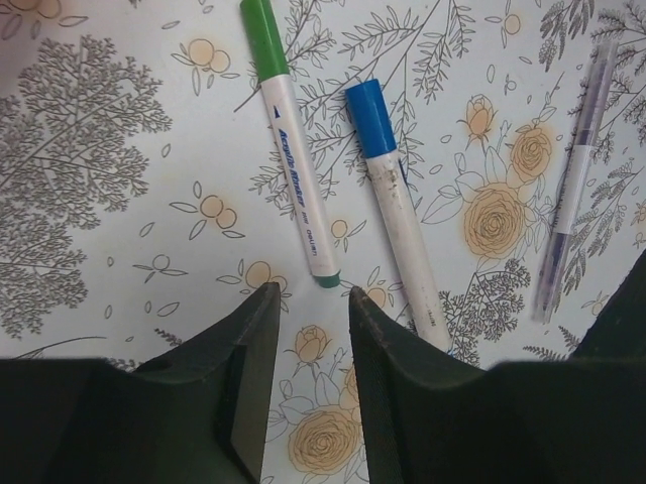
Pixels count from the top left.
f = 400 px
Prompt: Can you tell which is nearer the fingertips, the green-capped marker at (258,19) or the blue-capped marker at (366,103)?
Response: the blue-capped marker

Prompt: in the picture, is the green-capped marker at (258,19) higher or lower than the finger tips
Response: higher

